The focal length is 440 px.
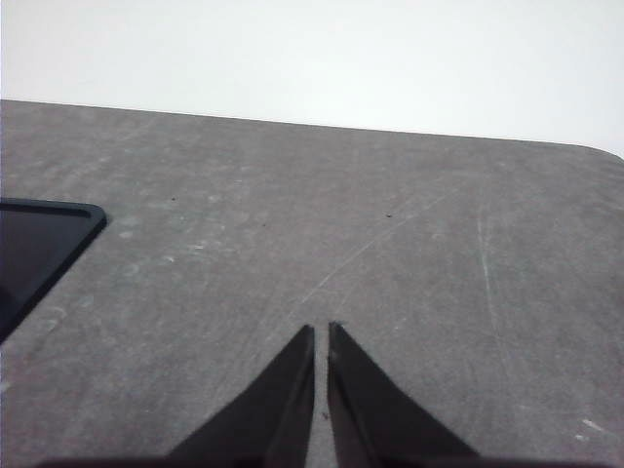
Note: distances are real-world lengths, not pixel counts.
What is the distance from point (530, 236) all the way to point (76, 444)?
1.369 ft

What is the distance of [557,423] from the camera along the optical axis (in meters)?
0.259

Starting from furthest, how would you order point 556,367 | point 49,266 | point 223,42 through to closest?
point 223,42 > point 49,266 > point 556,367

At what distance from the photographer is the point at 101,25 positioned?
647 millimetres

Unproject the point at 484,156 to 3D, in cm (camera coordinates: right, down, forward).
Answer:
(23.9, -11.1, 64.7)

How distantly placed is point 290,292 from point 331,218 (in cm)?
12.9

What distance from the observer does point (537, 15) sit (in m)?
0.616

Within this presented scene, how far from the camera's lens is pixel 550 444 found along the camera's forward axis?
0.247m

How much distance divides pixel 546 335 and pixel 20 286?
1.255ft

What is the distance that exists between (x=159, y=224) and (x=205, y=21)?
371 mm

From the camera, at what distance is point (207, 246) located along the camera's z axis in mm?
392

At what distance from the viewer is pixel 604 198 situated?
0.544 meters

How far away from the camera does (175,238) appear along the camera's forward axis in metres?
0.399

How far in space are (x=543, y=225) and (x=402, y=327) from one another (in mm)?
246

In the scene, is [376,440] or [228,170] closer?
[376,440]

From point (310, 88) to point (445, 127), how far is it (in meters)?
0.222

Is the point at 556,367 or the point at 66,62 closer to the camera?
the point at 556,367

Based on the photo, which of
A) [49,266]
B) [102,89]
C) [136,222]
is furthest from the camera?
[102,89]

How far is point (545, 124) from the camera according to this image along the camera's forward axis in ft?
2.283

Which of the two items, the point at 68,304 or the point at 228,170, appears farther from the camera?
the point at 228,170

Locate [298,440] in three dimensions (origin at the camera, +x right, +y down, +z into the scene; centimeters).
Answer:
(-0.4, 4.2, 9.0)

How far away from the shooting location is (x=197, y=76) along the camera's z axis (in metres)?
0.679

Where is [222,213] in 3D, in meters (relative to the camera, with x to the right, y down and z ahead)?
(-0.099, -0.020, 0.445)
